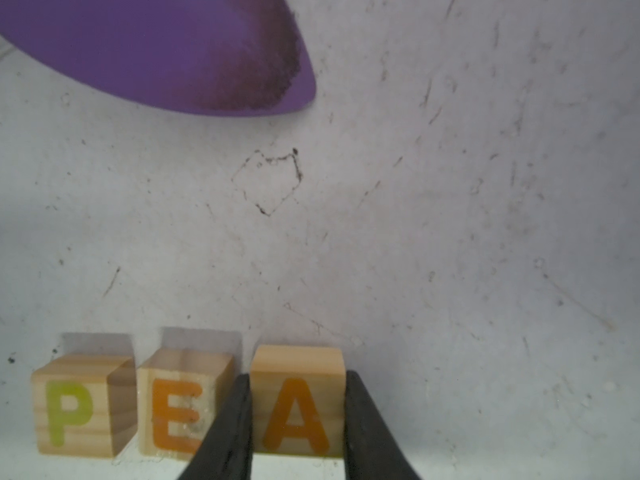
What distance separates the block @ (x=295, y=411) from the camera? [cm]
=> 8.4 cm
Looking at this photo, would you say pixel (x=251, y=31) is nearer to the camera than pixel (x=8, y=466)? (Y/N)
=> Y
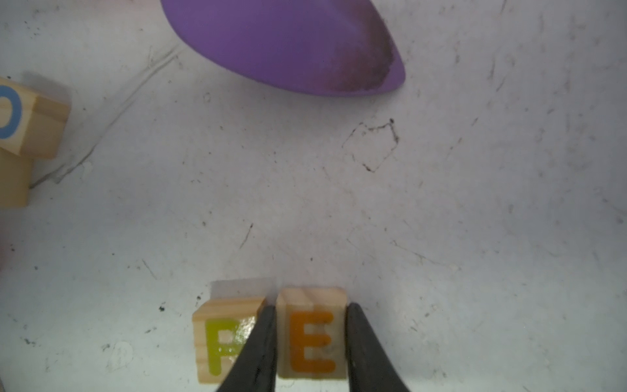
What distance separates the marble table @ (x=338, y=203) from the camera? [cm]
=> 10.4 cm
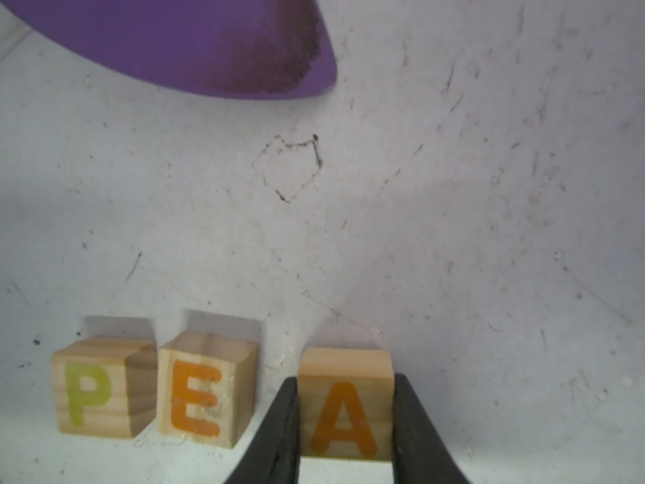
What distance separates pixel (x=443, y=86) from the camera? [cm]
=> 8.6 cm
